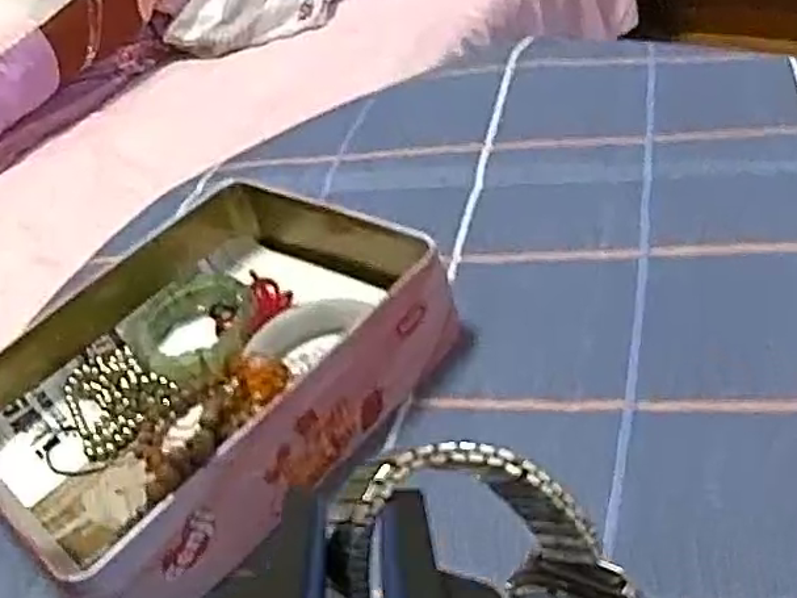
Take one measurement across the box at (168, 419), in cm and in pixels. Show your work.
Actual size ≈ 21.1 cm
Edges: (22, 542), (397, 227)
Size in the image = √((397 - 22)² + (542 - 227)²) = 490 px
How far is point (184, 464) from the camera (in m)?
0.327
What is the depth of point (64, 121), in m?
1.095
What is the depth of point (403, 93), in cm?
50.7
